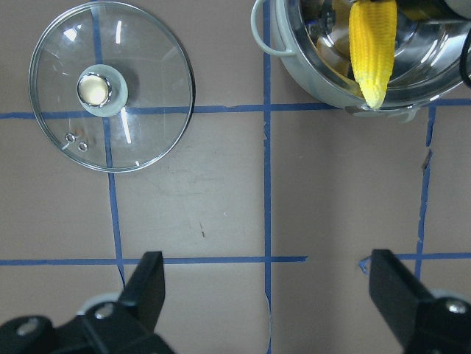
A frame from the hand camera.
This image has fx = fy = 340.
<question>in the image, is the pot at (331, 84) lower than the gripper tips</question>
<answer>No.</answer>
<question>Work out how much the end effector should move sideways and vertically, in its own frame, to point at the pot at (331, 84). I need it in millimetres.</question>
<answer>Go 78 mm to the right and 90 mm up.</answer>
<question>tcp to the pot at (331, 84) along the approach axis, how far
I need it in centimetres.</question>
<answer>23.0 cm in the pointing direction.</answer>
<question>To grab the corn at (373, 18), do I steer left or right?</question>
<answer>It's right for the corn at (373, 18).</answer>
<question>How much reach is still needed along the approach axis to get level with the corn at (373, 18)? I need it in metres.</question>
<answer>Still 0.205 m.</answer>
